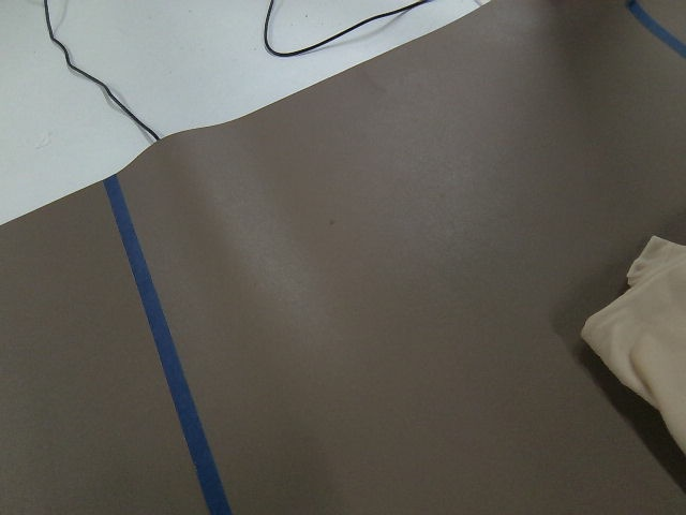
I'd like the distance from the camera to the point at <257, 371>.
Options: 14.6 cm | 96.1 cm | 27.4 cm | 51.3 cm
27.4 cm
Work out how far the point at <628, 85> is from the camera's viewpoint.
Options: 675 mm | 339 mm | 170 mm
339 mm
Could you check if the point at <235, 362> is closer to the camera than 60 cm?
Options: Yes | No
Yes
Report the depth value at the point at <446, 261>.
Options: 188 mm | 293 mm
293 mm
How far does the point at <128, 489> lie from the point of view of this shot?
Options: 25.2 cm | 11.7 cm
25.2 cm
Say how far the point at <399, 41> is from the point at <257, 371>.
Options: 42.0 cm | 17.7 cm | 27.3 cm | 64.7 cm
42.0 cm
